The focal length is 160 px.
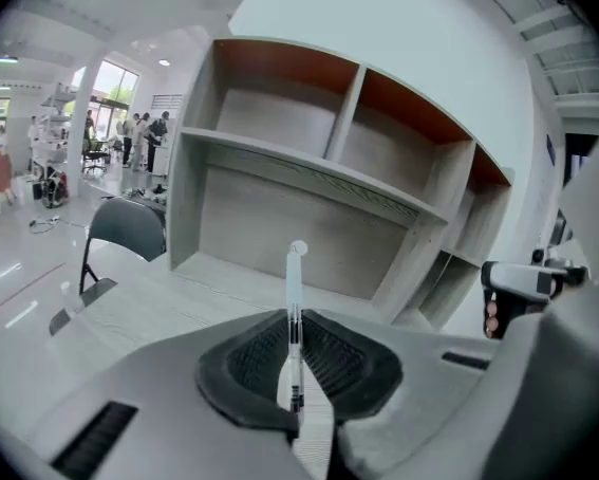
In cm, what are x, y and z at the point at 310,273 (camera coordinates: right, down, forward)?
(3.2, 10.2, 47.9)

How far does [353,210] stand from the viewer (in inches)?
15.91

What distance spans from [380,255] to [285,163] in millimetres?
372

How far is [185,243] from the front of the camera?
1.255 feet

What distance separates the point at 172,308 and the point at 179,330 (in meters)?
0.057

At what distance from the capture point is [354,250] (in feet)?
1.470

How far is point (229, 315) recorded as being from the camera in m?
0.314

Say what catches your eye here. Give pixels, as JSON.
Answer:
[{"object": "thin white stick", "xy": [296, 316]}]

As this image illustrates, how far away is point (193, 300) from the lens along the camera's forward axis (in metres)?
0.307

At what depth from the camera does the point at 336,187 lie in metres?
0.368

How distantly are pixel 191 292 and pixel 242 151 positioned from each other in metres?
0.357

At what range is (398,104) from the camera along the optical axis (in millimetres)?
253

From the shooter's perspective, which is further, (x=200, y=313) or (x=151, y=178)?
(x=151, y=178)

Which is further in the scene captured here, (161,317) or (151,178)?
(151,178)

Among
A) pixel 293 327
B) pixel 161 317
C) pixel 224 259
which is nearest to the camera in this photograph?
pixel 293 327

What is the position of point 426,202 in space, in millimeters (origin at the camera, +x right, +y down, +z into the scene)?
(351, -101, 368)

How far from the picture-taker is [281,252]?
0.456 m

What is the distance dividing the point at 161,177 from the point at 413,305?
469.4 centimetres
